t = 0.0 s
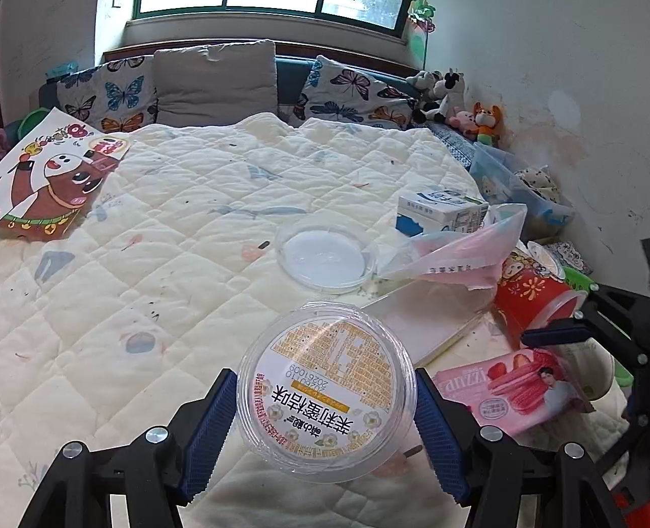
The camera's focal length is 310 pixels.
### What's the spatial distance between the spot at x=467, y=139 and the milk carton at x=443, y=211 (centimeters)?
About 134.8 cm.

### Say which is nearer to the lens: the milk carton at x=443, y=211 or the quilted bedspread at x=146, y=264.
The quilted bedspread.

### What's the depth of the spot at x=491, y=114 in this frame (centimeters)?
About 126.3 cm.

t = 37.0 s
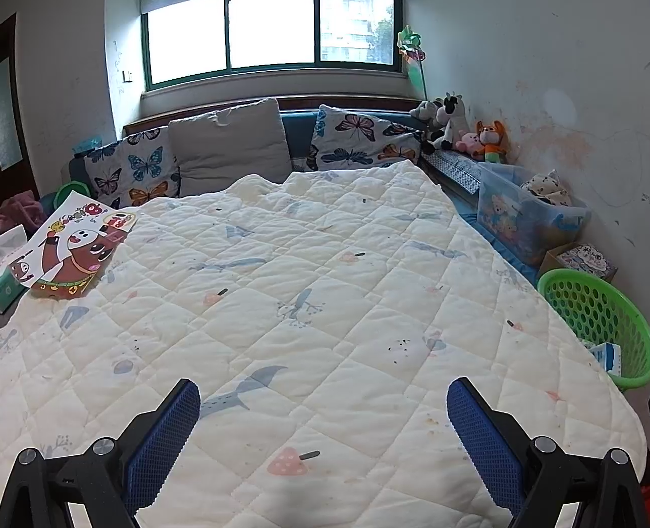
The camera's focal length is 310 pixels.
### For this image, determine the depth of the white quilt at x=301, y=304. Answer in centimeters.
About 32.5 cm.

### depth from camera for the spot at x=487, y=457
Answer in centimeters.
About 7.0 cm.

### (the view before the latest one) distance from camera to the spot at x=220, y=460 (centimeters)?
About 14.6 cm.

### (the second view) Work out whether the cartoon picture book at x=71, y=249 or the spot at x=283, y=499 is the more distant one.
The cartoon picture book at x=71, y=249.

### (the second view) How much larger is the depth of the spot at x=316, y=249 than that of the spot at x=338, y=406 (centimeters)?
About 19.4 cm.

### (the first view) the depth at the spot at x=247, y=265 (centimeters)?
About 26.5 cm.

